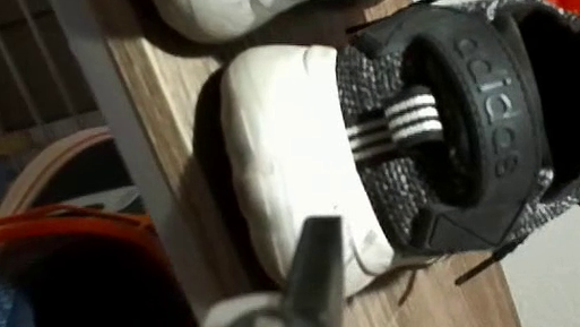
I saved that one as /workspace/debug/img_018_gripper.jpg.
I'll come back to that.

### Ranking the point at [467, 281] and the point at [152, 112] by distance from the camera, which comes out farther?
the point at [467, 281]

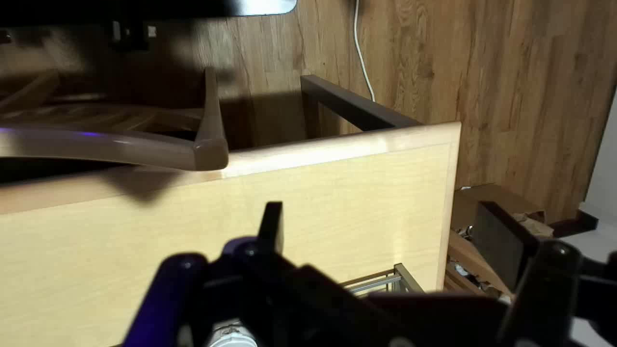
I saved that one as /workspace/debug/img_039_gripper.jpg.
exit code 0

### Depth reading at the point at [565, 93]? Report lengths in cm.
about 156.2 cm

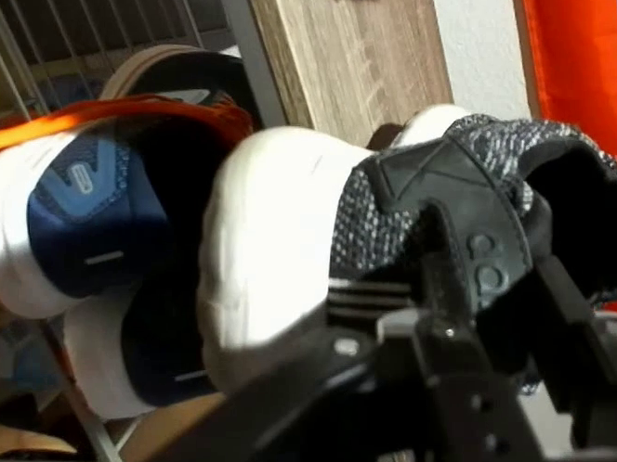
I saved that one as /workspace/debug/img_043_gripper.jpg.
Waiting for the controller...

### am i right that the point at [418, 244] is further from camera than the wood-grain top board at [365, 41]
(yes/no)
no

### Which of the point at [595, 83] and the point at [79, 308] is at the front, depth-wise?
the point at [79, 308]

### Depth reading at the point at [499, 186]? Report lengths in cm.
about 16.5 cm

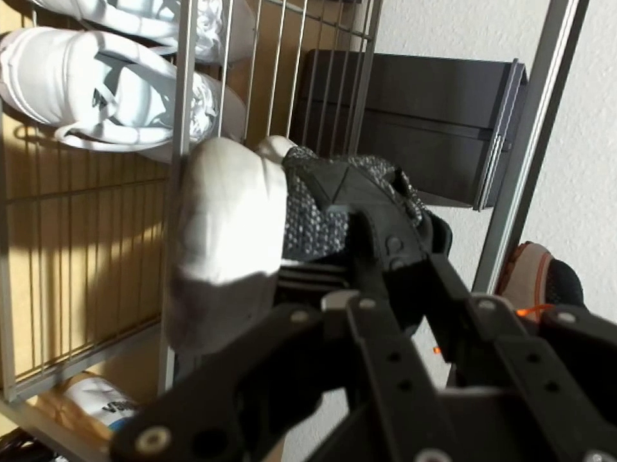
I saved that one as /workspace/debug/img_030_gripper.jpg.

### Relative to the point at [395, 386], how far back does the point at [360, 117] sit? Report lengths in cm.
about 46.9 cm

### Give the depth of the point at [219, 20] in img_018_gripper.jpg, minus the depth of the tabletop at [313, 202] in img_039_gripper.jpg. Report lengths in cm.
-27.1 cm

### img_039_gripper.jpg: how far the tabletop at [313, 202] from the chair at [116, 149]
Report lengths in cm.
about 25.9 cm

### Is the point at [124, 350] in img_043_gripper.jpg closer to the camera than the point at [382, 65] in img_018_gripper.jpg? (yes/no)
no

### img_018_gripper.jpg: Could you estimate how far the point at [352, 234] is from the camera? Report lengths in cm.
about 24.0 cm

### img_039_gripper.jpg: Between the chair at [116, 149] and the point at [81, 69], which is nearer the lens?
the chair at [116, 149]

